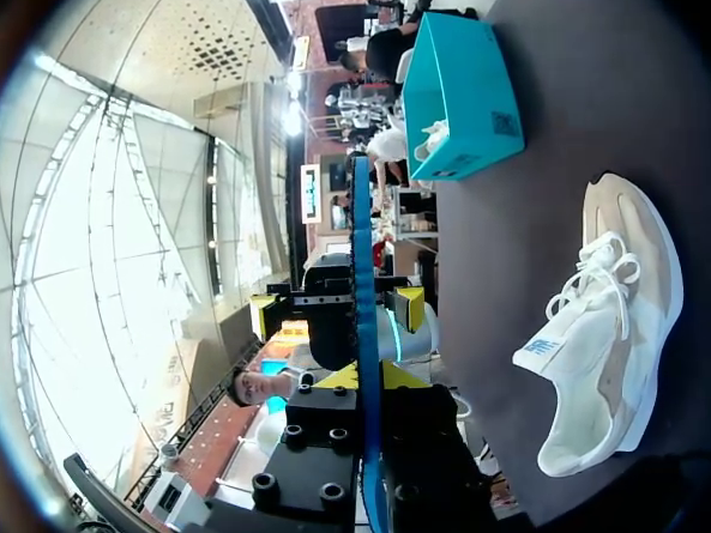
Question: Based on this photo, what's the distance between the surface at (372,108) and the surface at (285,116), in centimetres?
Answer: 286.7

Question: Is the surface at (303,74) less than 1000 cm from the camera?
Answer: yep

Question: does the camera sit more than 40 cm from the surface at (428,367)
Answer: yep

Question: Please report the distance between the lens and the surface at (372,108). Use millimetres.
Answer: 4061

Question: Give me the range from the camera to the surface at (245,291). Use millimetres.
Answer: 6093

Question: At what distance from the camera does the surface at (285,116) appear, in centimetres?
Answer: 566.3

